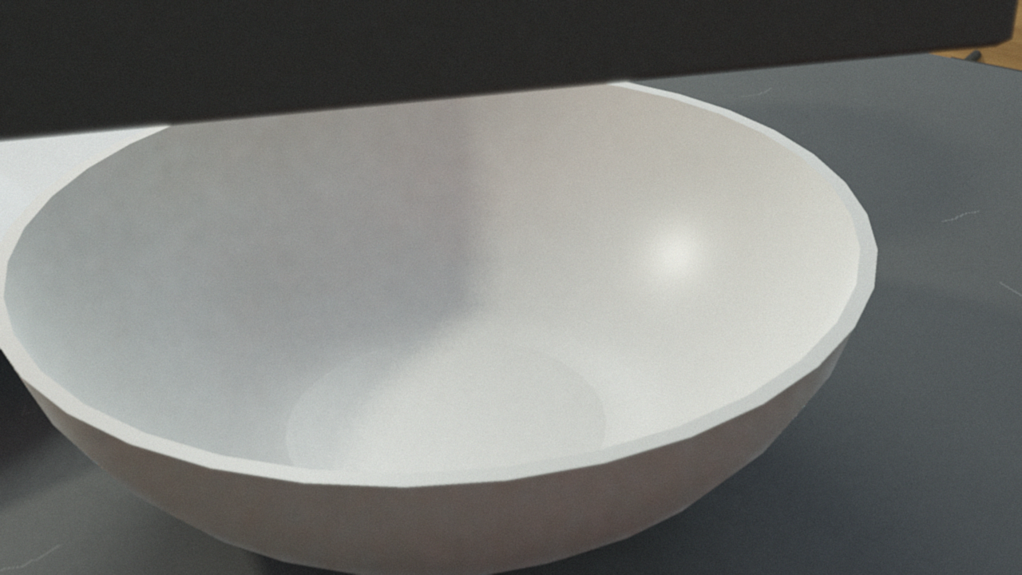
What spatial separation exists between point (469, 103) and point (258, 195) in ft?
0.178

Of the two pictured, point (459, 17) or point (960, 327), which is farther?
point (960, 327)

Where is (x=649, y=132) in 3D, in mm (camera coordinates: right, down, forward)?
(32, -35, 314)

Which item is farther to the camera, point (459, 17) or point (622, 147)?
point (622, 147)

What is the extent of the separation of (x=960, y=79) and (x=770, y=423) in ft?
0.904

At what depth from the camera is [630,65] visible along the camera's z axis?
122 millimetres

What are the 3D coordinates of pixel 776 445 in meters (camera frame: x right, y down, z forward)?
(0.054, 0.032, 0.279)

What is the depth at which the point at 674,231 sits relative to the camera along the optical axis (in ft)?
1.009

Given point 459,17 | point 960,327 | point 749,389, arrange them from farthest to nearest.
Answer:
point 960,327
point 749,389
point 459,17

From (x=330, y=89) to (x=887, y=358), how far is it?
0.215 metres

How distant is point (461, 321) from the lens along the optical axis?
0.314m

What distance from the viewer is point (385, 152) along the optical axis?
327 millimetres

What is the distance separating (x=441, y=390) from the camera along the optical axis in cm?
29.1

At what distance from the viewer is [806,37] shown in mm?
124

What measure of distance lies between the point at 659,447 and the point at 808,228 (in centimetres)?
9.4

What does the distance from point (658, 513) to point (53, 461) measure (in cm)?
13.2

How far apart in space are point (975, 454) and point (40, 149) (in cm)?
26.7

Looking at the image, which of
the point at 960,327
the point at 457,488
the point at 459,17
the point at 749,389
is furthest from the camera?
the point at 960,327

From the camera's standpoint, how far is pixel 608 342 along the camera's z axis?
304 millimetres

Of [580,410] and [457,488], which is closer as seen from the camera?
[457,488]

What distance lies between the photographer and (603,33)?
0.394 feet

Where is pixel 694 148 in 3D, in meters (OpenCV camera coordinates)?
(0.041, -0.031, 0.307)

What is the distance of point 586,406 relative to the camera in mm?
285
